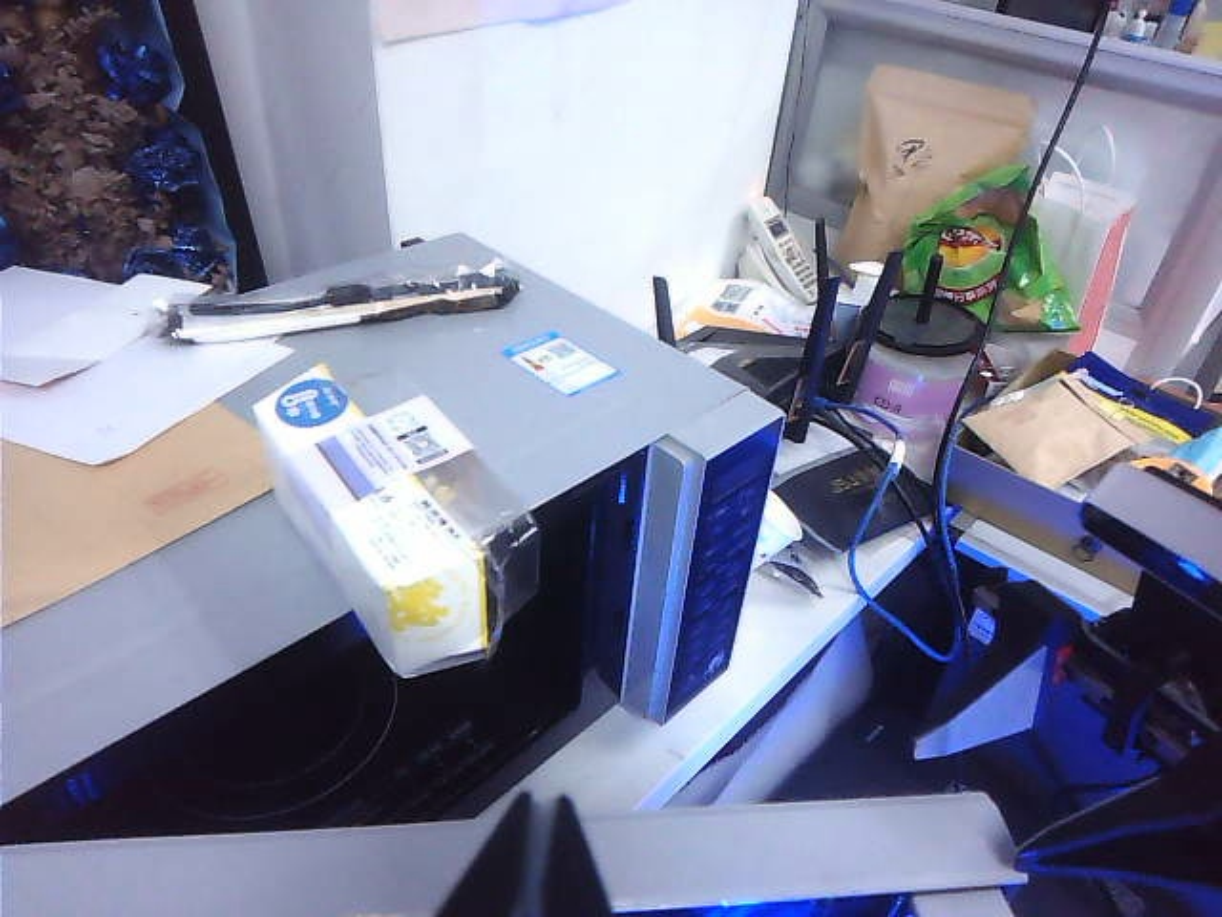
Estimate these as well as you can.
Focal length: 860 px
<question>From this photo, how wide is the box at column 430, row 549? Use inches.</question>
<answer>Maybe 3.1 inches.</answer>
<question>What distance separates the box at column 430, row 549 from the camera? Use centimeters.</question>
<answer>Its depth is about 31.8 centimeters.</answer>
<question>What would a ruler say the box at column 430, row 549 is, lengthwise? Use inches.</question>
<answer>5.7 inches end to end.</answer>
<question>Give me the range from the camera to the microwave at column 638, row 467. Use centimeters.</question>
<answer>Somewhere near 48.7 centimeters.</answer>
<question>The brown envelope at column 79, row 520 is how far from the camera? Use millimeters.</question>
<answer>I'd say 394 millimeters.</answer>
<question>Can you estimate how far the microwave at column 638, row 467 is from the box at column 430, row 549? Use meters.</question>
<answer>0.189 meters</answer>
